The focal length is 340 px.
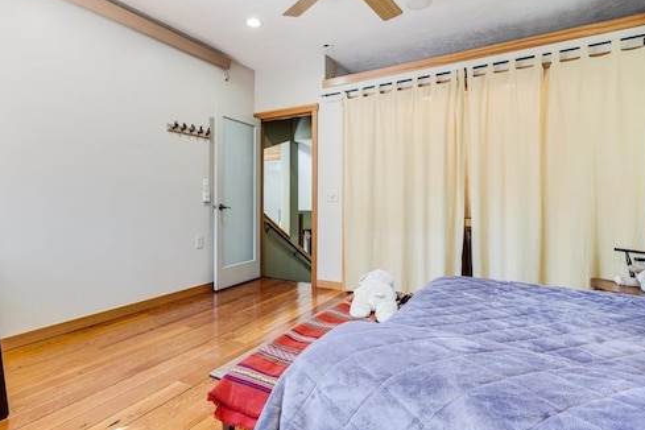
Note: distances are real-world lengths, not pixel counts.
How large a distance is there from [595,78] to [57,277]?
14.8 ft

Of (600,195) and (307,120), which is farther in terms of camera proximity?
(307,120)

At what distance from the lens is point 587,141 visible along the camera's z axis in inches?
117

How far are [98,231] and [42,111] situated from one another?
0.99 meters

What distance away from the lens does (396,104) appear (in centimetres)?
362

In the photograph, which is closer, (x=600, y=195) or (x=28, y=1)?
(x=28, y=1)

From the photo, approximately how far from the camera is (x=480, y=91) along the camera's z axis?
3311 millimetres

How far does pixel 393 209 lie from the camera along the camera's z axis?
3.68 meters

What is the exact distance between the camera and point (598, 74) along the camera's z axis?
293 centimetres

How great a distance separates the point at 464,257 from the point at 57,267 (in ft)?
11.6

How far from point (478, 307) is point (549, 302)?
344 millimetres

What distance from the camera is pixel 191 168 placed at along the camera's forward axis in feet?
11.5

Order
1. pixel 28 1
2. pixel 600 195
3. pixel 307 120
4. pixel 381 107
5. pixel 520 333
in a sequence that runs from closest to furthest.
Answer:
pixel 520 333
pixel 28 1
pixel 600 195
pixel 381 107
pixel 307 120

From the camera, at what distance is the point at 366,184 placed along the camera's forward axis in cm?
379

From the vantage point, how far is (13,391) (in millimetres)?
1752

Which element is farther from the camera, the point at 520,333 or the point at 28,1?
the point at 28,1

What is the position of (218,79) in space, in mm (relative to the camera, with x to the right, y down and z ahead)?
(-1198, -1545, 3779)

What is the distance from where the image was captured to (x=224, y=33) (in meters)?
3.32

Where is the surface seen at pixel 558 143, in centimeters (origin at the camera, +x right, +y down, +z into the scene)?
(199, -62, 308)

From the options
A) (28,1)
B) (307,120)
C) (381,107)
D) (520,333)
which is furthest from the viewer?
(307,120)

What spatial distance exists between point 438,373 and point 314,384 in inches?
12.1

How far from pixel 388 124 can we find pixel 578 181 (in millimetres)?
1697

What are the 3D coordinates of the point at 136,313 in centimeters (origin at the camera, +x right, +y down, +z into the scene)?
(-168, 88, 300)
